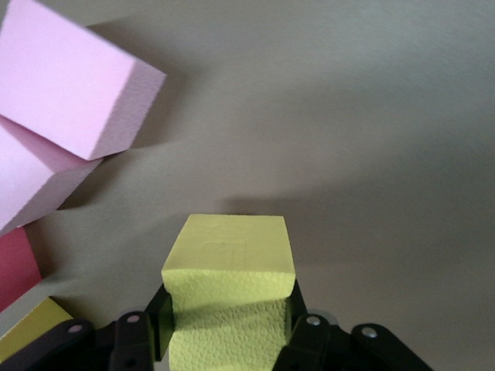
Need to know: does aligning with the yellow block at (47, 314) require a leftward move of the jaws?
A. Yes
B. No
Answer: A
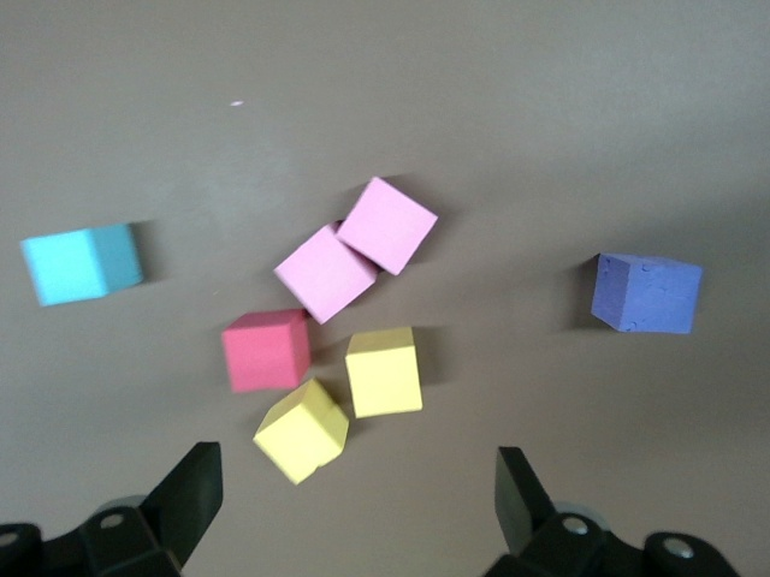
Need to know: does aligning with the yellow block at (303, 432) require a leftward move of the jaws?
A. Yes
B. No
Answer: A
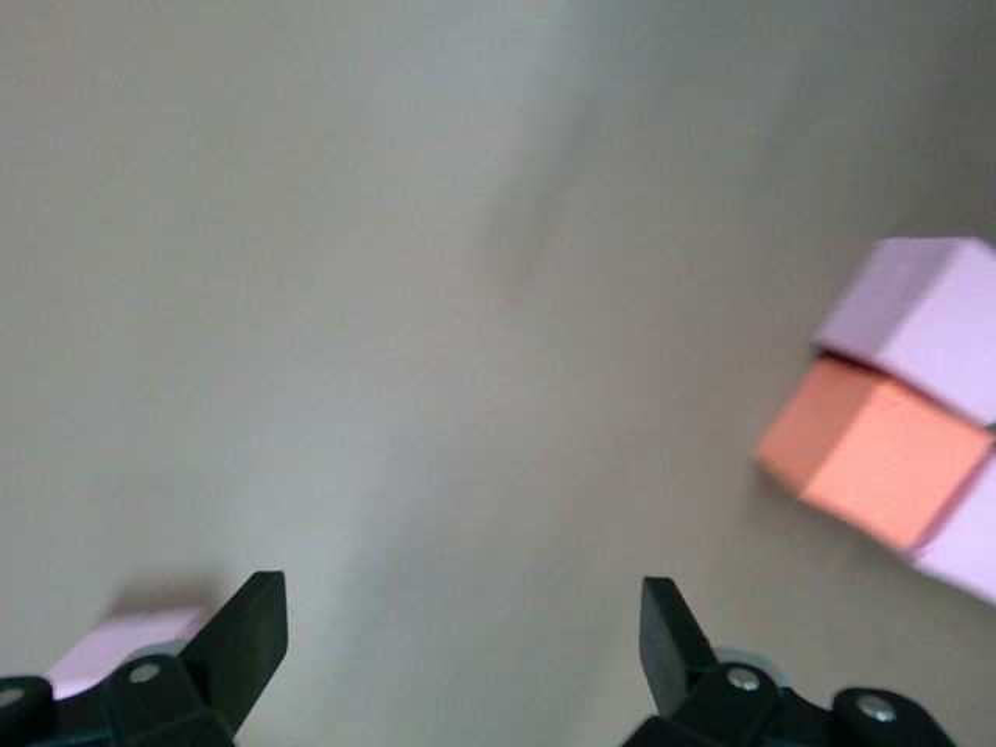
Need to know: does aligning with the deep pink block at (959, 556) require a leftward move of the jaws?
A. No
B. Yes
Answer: A
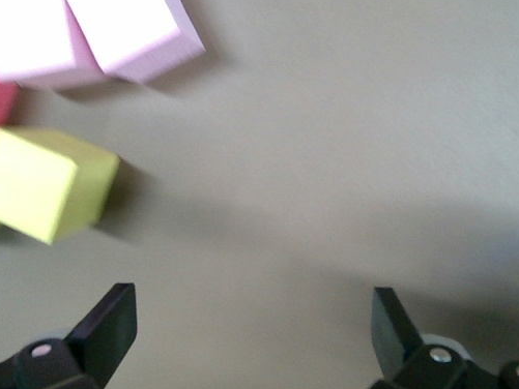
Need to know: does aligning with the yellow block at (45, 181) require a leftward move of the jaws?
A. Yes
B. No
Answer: A
